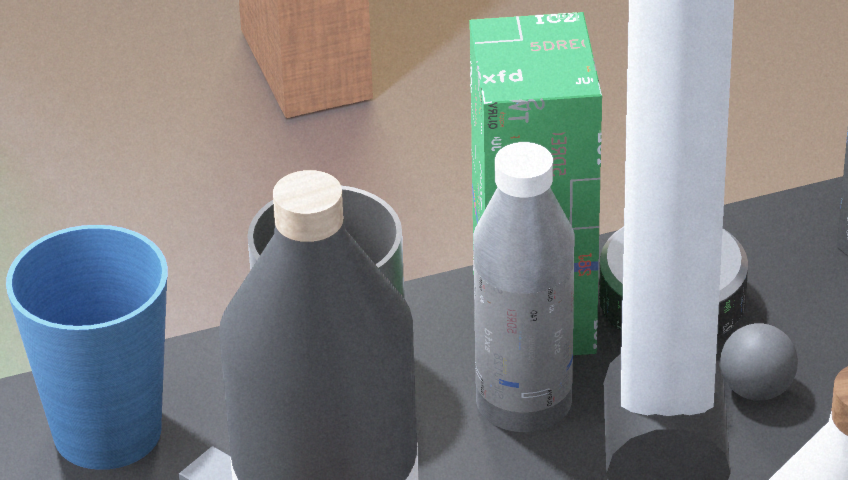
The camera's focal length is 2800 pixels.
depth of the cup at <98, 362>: 1.5 meters.
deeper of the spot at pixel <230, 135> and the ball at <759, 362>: The spot at pixel <230, 135>.
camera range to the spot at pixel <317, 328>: 1.2 meters.
